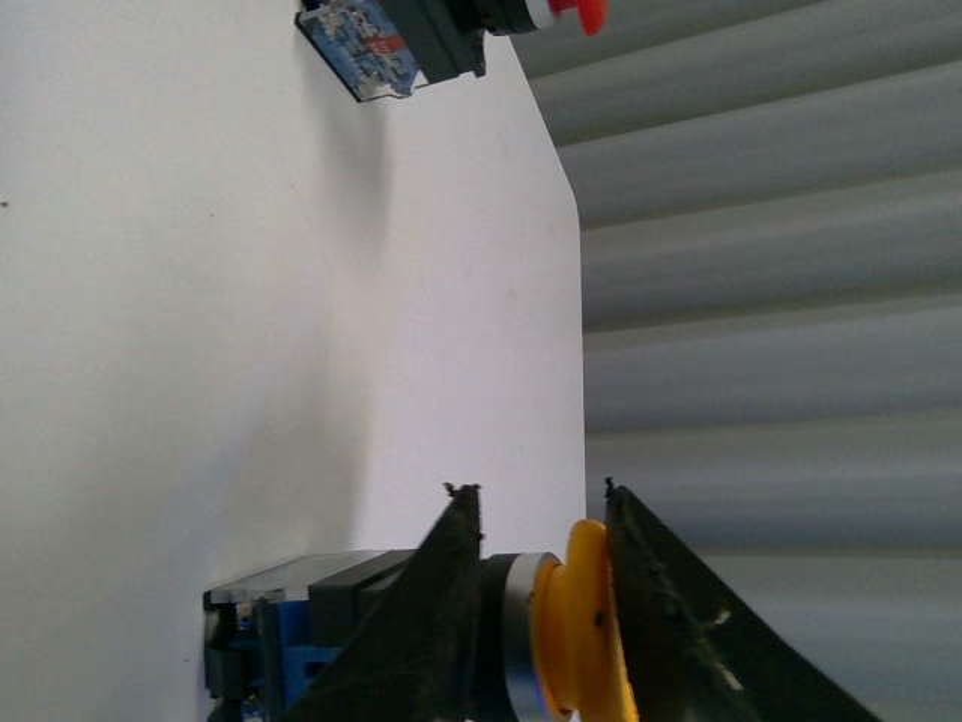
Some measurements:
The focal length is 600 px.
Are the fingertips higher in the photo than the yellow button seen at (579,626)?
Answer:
yes
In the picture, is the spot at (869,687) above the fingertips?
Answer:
no
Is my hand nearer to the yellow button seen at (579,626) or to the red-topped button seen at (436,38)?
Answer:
yellow button
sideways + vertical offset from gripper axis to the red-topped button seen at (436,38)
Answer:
left 2.0 cm, then up 6.6 cm
